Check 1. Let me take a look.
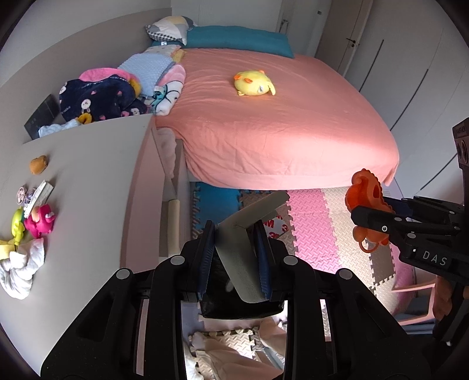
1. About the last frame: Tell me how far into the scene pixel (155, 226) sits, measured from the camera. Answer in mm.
328 mm
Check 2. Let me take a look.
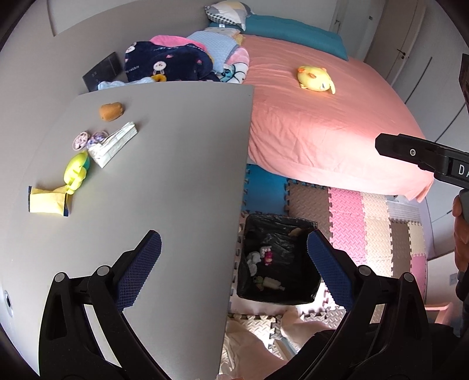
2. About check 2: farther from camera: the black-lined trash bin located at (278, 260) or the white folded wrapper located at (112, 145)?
The black-lined trash bin
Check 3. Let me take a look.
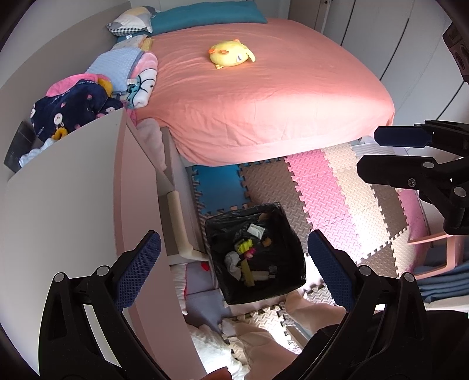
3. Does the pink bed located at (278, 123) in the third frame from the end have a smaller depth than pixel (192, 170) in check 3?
Yes
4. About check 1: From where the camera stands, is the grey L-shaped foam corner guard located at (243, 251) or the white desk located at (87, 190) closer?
The grey L-shaped foam corner guard
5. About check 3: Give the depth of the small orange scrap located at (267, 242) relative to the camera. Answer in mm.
828 mm
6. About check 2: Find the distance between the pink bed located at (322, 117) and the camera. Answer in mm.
711 mm
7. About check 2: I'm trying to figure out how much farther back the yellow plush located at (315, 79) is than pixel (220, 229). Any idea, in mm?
558 mm
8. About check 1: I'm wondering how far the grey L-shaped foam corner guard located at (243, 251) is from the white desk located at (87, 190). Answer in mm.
241 mm
